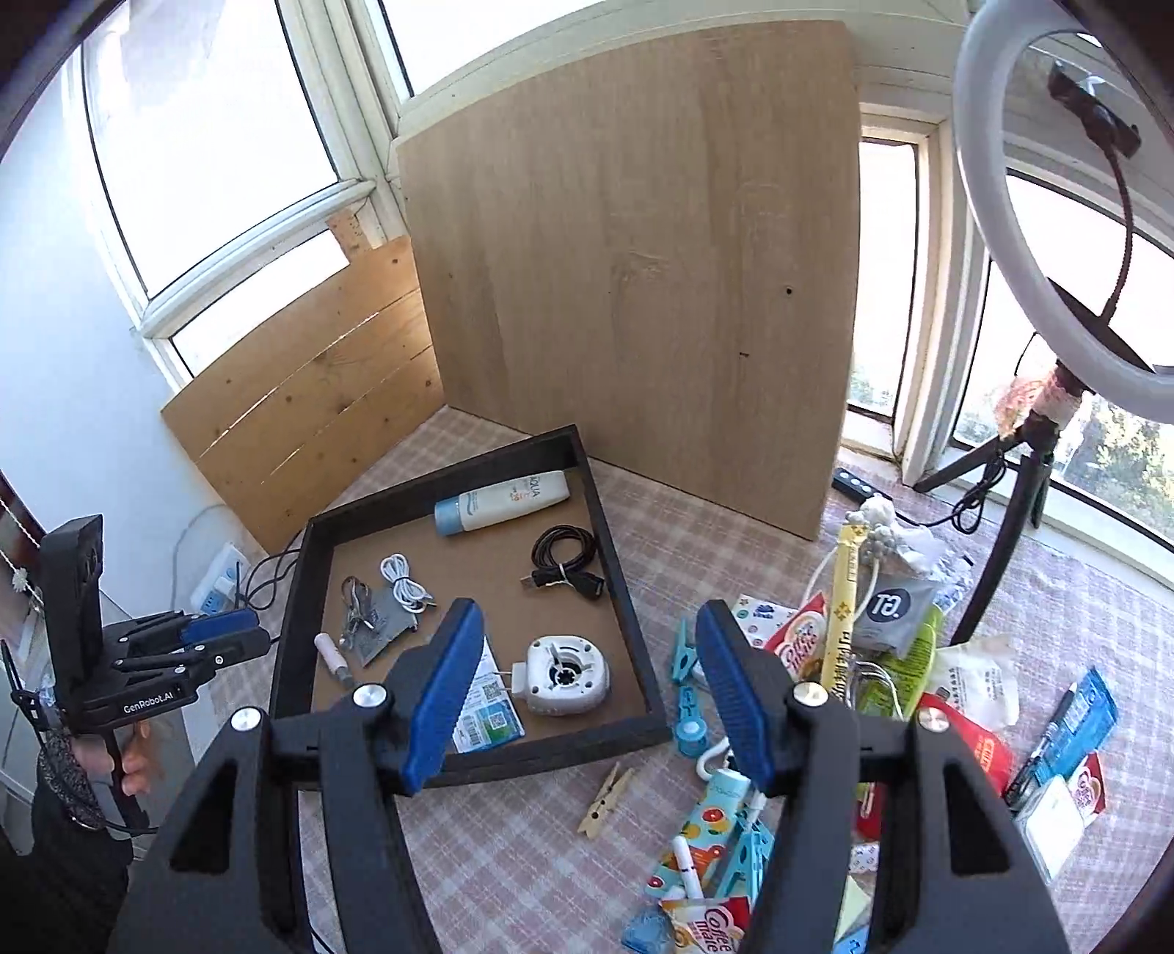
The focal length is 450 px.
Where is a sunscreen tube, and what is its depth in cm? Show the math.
Location: (502, 503)
Endpoints: (435, 521), (567, 483)
Apparent span = sqrt((567 - 435)**2 + (521 - 483)**2) = 137 px
Physical span ~ 14.4 cm
Distance = focal length * physical span / apparent span = 450 * 14.4 / 137 = 47.3 cm
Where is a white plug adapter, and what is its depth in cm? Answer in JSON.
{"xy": [569, 675], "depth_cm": 29.7}
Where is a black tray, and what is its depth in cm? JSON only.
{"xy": [623, 587], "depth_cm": 32.7}
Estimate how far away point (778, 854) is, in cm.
4.3
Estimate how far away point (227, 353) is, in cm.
44.1
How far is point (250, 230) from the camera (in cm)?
43.4
